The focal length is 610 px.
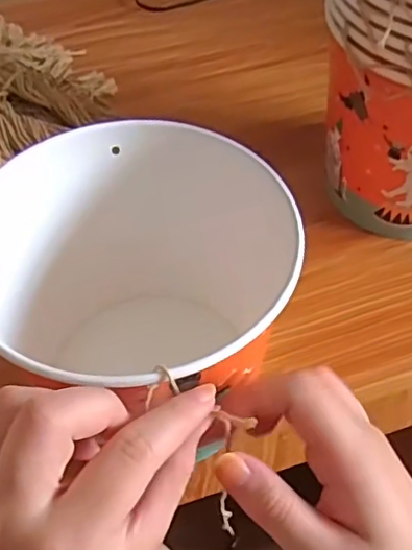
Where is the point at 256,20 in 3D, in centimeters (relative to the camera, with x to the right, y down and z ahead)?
(5.2, -24.7, 67.7)

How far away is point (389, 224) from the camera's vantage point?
1.539 feet

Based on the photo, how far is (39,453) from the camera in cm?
19.7

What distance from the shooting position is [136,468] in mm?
206

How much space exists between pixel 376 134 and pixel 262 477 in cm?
26.2

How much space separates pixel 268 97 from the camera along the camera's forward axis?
0.582 m

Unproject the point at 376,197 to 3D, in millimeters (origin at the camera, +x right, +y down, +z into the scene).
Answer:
(124, -51, 461)

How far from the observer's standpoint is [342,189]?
482 mm

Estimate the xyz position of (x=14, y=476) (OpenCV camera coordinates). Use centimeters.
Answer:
(-6.4, 6.8, 19.7)

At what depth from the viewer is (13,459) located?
0.197m

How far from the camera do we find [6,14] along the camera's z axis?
2.170ft

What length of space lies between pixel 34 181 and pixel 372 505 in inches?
9.45

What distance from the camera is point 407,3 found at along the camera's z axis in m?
0.348

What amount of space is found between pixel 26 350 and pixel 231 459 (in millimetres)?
183

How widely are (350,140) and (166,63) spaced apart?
0.863 ft

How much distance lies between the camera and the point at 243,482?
240mm

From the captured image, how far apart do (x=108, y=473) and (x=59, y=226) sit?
0.189 meters
